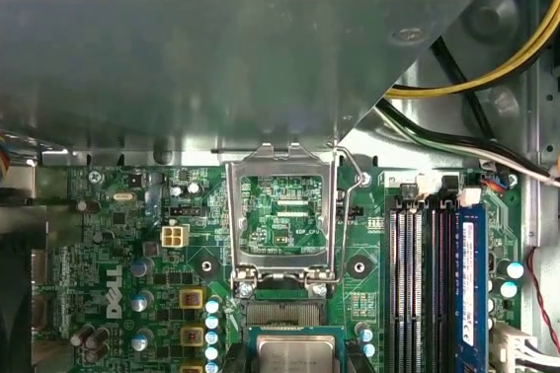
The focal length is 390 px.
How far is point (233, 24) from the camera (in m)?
0.062
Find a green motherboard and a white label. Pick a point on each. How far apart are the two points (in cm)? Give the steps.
Green motherboard: pixel (153, 248), depth ≈ 19.3 cm
White label: pixel (467, 226), depth ≈ 17.2 cm
Offset in the image plane ≈ 14.6 cm
Depth offset = 19.3 - 17.2 = 2.1 cm
Straight-line distance = √(offset in the image plane² + depth offset²) = √(14.6² + 2.1²) = 14.8 cm
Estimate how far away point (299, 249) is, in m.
0.192
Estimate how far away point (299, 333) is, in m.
0.151
